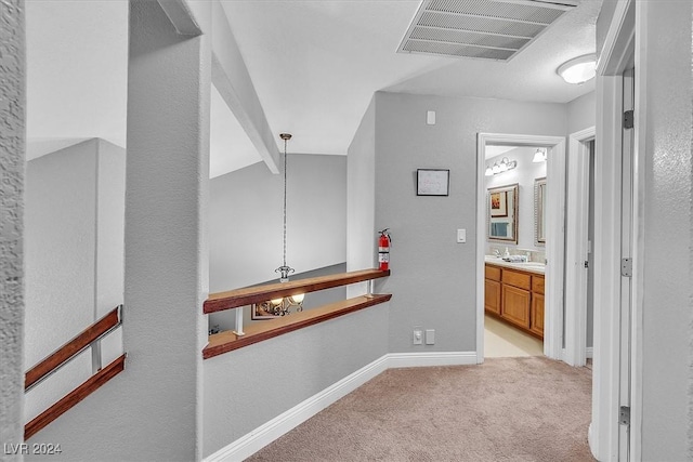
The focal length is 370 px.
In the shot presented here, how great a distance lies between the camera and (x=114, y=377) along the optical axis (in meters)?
1.48

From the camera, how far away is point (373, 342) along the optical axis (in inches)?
114

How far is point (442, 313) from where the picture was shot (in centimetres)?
317

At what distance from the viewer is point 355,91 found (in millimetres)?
3049

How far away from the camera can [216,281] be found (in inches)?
228

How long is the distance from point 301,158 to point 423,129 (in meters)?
3.01

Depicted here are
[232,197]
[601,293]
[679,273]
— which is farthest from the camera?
[232,197]

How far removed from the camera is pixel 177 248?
4.99ft

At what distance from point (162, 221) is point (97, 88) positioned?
1.30m

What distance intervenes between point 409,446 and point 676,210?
1720 mm

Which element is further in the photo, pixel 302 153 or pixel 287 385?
pixel 302 153

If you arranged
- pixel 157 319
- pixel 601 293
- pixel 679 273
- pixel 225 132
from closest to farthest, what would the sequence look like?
pixel 679 273 → pixel 157 319 → pixel 601 293 → pixel 225 132

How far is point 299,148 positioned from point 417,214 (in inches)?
112

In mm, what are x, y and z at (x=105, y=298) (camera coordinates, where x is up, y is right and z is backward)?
(-524, -1882, -2896)

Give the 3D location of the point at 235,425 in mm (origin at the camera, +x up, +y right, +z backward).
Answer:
(-956, -544, -1818)

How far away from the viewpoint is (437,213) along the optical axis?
124 inches

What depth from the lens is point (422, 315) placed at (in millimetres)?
3139

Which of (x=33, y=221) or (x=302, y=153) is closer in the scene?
(x=33, y=221)

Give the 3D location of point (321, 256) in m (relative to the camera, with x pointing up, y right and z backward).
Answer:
(-0.42, -0.41, -5.93)

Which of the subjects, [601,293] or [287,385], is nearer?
[601,293]

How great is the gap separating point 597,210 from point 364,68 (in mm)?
1722

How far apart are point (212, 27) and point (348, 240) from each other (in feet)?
12.7

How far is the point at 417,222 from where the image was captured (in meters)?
3.12
